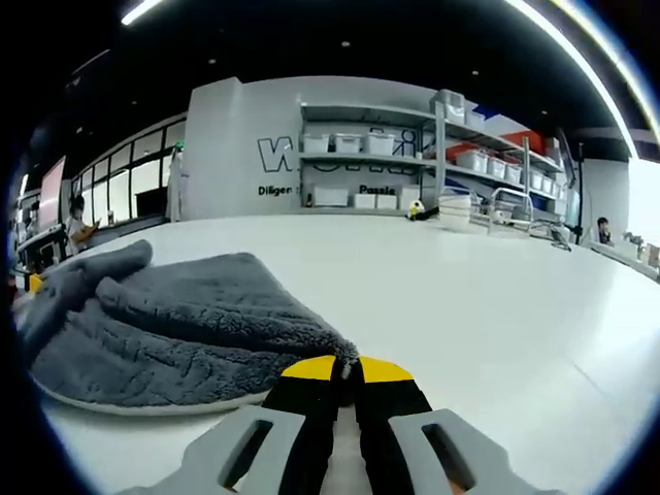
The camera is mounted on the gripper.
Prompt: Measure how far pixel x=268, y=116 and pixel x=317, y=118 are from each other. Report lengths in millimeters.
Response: 673 millimeters or so.

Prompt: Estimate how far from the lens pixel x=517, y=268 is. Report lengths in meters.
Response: 0.297 meters.

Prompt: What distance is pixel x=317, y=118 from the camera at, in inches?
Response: Estimated at 85.2 inches.

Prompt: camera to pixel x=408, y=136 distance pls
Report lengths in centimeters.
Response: I'd say 244.0 centimeters.

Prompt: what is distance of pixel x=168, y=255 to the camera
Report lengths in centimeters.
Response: The camera is 34.4 centimeters from pixel x=168, y=255.

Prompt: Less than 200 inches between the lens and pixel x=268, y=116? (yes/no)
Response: yes

